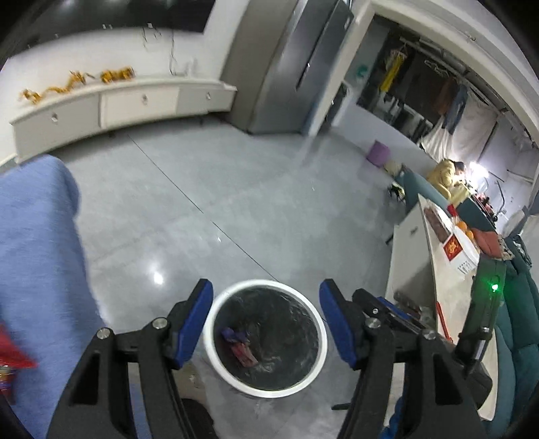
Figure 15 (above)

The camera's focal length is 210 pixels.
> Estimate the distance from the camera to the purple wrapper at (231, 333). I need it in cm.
50.2cm
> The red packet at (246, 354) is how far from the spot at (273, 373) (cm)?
9.0cm
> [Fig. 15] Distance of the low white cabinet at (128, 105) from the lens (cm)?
93.1cm
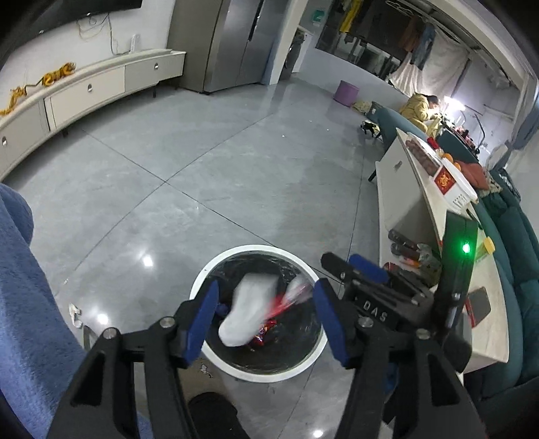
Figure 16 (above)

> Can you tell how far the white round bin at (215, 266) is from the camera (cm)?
34.5cm
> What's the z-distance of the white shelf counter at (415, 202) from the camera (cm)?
60.4cm
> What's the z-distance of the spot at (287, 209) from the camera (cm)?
85.1cm
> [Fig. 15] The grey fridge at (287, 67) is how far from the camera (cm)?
135.2cm
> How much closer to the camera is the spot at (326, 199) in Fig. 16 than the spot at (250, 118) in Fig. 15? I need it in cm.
66.0cm
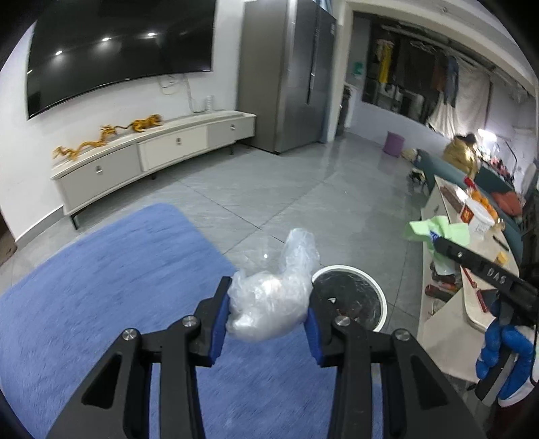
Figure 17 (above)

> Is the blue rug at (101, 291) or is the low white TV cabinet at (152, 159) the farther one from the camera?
the low white TV cabinet
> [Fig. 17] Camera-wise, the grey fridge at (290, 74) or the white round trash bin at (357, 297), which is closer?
the white round trash bin
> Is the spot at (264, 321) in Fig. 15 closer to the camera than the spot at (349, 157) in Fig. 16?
yes
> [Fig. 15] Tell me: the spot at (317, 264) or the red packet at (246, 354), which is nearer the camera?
the red packet at (246, 354)
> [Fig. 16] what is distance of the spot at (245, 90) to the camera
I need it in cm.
174.3cm
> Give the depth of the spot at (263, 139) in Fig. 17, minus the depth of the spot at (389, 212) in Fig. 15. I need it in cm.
25.7cm
